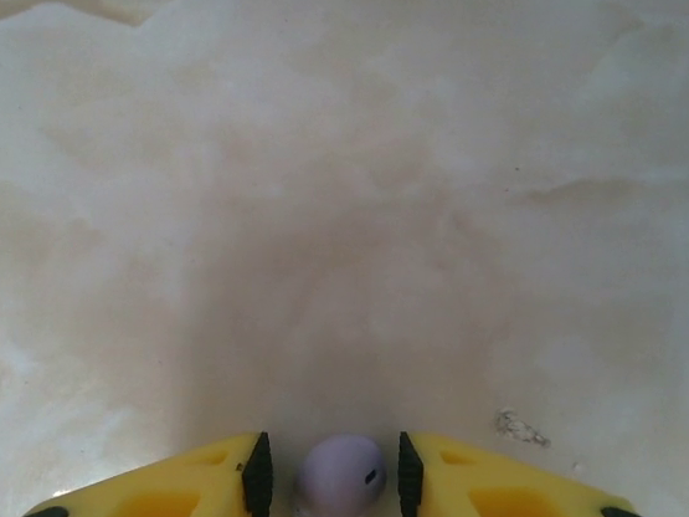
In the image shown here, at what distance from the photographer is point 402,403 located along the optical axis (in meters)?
0.09

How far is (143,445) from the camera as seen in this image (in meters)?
0.09

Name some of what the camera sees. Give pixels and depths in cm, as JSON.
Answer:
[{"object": "table", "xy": [307, 155], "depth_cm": 9.2}, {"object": "lavender earbud", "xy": [342, 479], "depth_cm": 8.5}]

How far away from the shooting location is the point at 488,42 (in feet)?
0.30

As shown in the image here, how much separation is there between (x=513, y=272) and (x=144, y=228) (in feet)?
0.23

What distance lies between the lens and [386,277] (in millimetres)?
93

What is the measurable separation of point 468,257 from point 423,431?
0.03 m

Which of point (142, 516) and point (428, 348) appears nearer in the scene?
point (142, 516)

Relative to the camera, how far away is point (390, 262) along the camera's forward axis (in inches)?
3.65

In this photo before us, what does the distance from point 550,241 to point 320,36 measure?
0.190 ft

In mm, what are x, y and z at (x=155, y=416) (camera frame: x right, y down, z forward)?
(-36, 30, 91)

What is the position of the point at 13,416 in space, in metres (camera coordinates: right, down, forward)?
(-0.063, 0.030, 0.090)

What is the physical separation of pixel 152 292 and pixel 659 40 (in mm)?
107

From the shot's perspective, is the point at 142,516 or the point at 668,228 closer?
the point at 142,516

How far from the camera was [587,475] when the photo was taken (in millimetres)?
95

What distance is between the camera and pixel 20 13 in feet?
0.29

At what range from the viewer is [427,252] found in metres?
0.09
